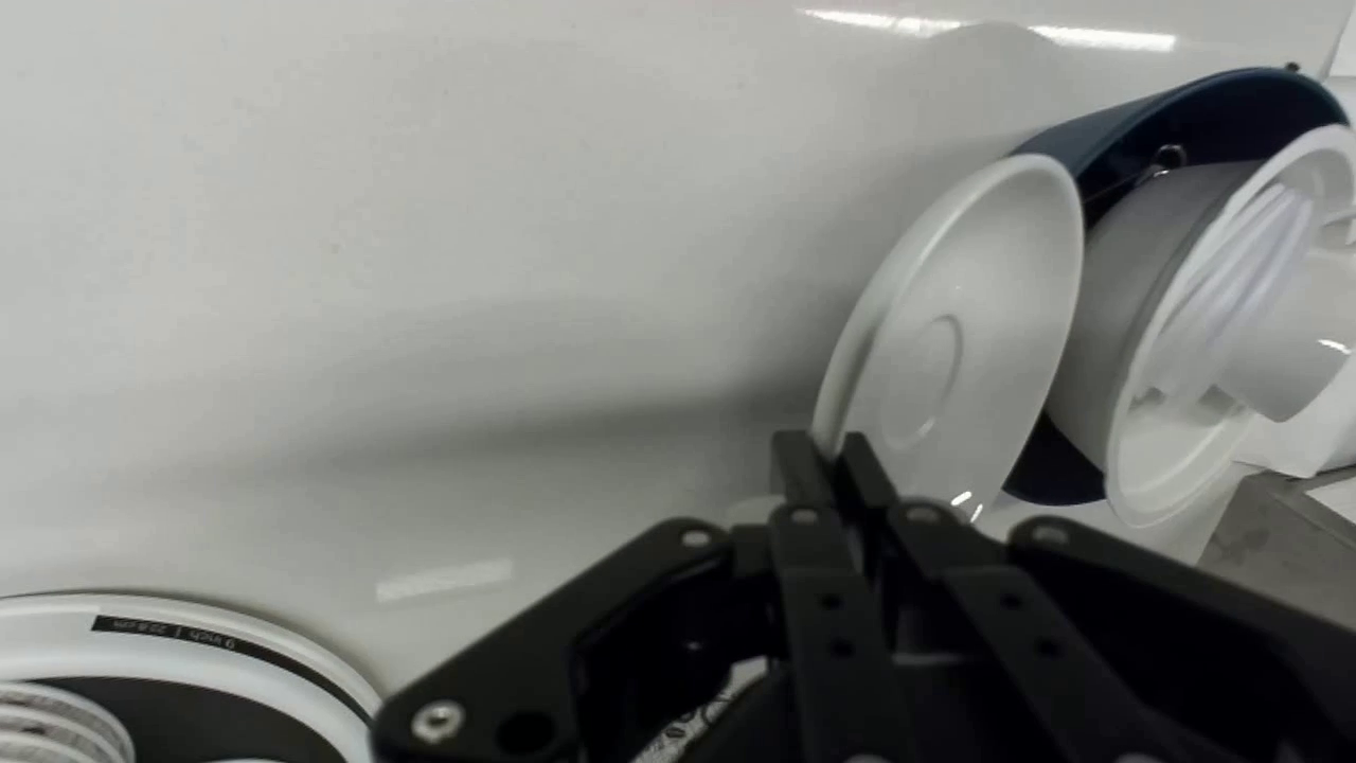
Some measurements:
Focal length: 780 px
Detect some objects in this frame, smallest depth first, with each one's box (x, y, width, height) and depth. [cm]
white saucer: [811, 155, 272, 362], 22.4 cm
white plastic cup: [1177, 195, 139, 208], 26.3 cm
white bowl: [1217, 249, 139, 173], 27.0 cm
dark blue bowl: [1004, 68, 345, 437], 27.0 cm
white bowl: [1048, 125, 308, 402], 31.2 cm

